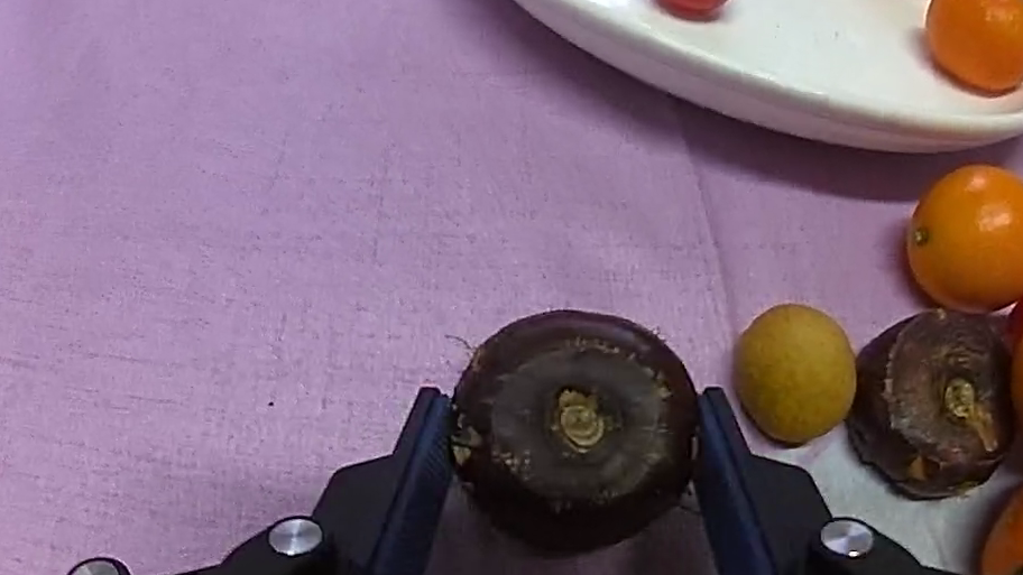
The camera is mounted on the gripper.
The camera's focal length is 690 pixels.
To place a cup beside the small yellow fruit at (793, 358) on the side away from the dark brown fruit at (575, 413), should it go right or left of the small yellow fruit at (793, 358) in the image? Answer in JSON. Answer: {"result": "right"}
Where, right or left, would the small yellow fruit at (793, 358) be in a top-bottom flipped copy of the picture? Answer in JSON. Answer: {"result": "right"}
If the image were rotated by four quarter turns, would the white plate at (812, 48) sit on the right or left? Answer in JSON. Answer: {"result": "right"}
